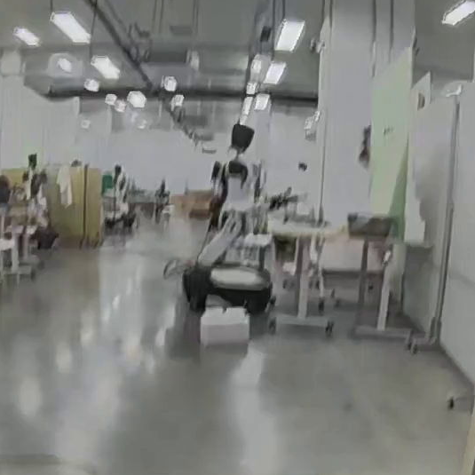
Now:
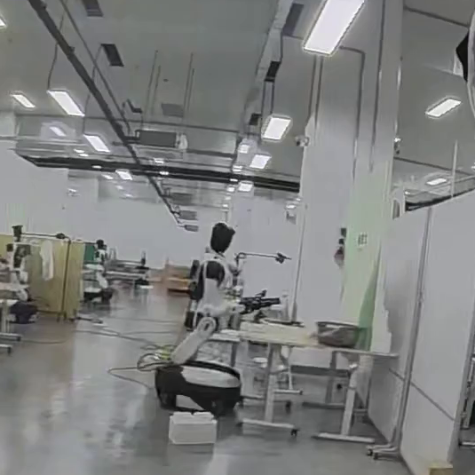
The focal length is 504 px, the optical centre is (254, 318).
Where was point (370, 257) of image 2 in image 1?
[398, 147]
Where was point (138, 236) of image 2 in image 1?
[155, 165]
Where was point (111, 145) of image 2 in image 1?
[121, 69]
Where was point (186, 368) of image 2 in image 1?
[214, 271]
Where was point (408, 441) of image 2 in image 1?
[448, 331]
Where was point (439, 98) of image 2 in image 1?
[456, 1]
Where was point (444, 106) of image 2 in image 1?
[460, 12]
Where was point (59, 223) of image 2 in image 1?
[73, 152]
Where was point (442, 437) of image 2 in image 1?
out of view
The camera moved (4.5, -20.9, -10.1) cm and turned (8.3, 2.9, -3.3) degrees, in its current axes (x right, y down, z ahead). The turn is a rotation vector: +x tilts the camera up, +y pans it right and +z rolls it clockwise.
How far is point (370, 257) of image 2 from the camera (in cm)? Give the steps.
Same point in image 1: (398, 147)
Lens distortion: too large to triangulate
Depth ≈ 381.4 cm
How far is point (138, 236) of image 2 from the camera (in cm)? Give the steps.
Same point in image 1: (155, 165)
Lens distortion: too large to triangulate
Depth ≈ 727.8 cm
